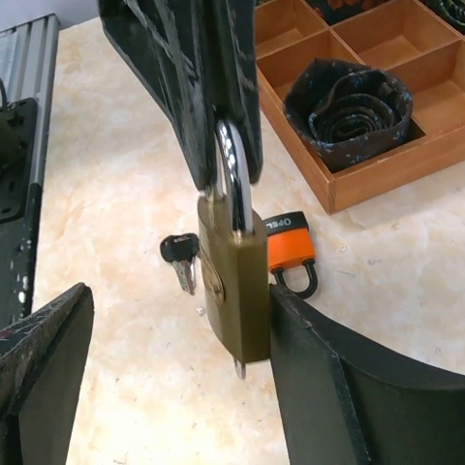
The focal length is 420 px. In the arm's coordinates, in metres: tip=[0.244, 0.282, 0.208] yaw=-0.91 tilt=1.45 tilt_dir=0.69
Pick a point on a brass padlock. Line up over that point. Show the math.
Brass padlock: at (232, 254)
Where the gripper would land: (246, 403)
Offset right in the image: about 0.023 m, after correcting for the viewing angle (in raw pixels, the point is left of the landing spot)
Offset up in the image: about -0.008 m, after correcting for the viewing angle (in raw pixels, the point is above the landing spot)
Image right, in the arm's axes = (cos(yaw), sin(yaw)) = (cos(-0.91), sin(-0.91)) = (0.614, -0.790)
Image up, in the arm's axes = (-sin(yaw), cos(yaw)) = (0.790, 0.614)
Move = offset right * image right + offset up * image up = 0.023 * (0.614, -0.790) + (-0.008) * (0.790, 0.614) = (0.008, -0.023) m
Goal = tip + move = (0.244, 0.282) + (0.008, -0.023) = (0.252, 0.259) m
Distance to move = sqrt(0.008^2 + (-0.023)^2) = 0.024 m
Lined up before moving (within 0.02 m)? 0.024 >= 0.02, so no
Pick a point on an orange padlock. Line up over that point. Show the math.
Orange padlock: at (287, 227)
Where the gripper would land: (246, 403)
Offset right in the image: about 0.046 m
Offset up in the image: about 0.131 m
Image right, in the arm's axes = (cos(yaw), sin(yaw)) = (cos(-0.91), sin(-0.91)) = (0.614, -0.790)
Image up, in the arm's axes = (-sin(yaw), cos(yaw)) = (0.790, 0.614)
Move = offset right * image right + offset up * image up = 0.046 * (0.614, -0.790) + 0.131 * (0.790, 0.614) = (0.132, 0.044) m
Goal = tip + move = (0.244, 0.282) + (0.132, 0.044) = (0.376, 0.326) m
Distance to move = sqrt(0.132^2 + 0.044^2) = 0.139 m
Lined up before moving (within 0.02 m)? 0.139 >= 0.02, so no
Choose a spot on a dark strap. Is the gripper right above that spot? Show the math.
Dark strap: at (347, 104)
Where the gripper would land: (246, 403)
Offset right in the image: about 0.112 m
Offset up in the image: about 0.235 m
Image right, in the arm's axes = (cos(yaw), sin(yaw)) = (cos(-0.91), sin(-0.91)) = (0.614, -0.790)
Image up, in the arm's axes = (-sin(yaw), cos(yaw)) = (0.790, 0.614)
Move = offset right * image right + offset up * image up = 0.112 * (0.614, -0.790) + 0.235 * (0.790, 0.614) = (0.254, 0.056) m
Goal = tip + move = (0.244, 0.282) + (0.254, 0.056) = (0.498, 0.338) m
Distance to move = sqrt(0.254^2 + 0.056^2) = 0.260 m
Lined up (within 0.02 m)? 0.260 >= 0.02, so no
